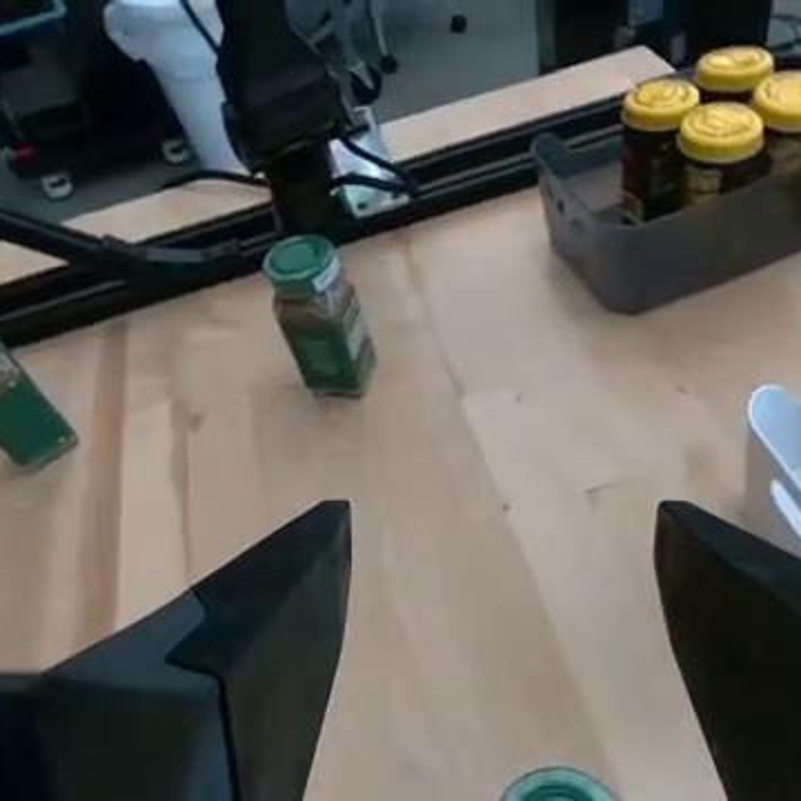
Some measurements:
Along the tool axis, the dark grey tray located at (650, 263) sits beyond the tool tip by 374 millimetres.
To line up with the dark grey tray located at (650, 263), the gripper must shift right.
